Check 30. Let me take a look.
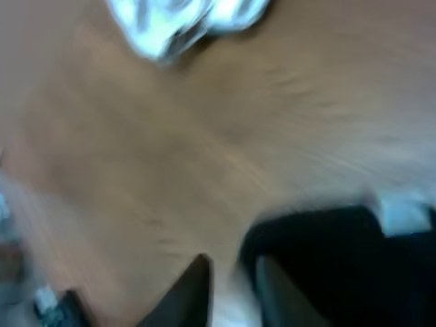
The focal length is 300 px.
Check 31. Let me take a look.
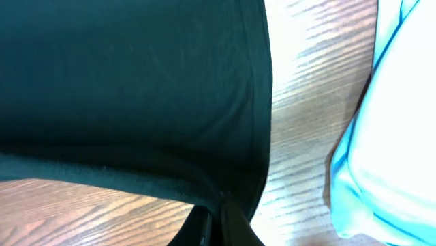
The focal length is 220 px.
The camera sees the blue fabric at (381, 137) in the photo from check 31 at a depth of 0.18 meters.
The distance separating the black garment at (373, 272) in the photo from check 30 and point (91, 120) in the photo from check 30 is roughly 0.52 meters.
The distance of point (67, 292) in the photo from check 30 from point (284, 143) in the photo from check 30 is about 0.45 meters.
